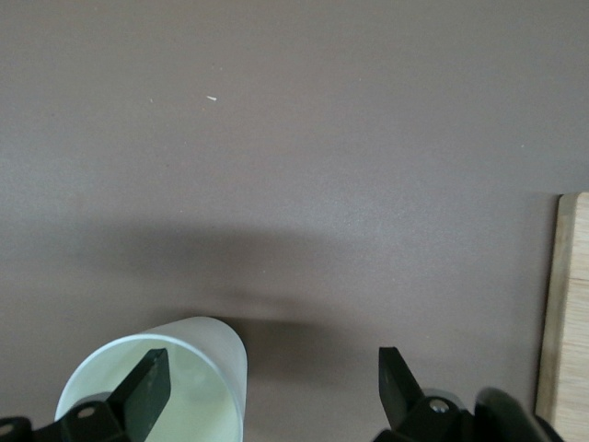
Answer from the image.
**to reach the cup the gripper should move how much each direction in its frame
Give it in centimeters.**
The fingertips need to go 4.4 cm left, 6.0 cm down and 4.6 cm forward.

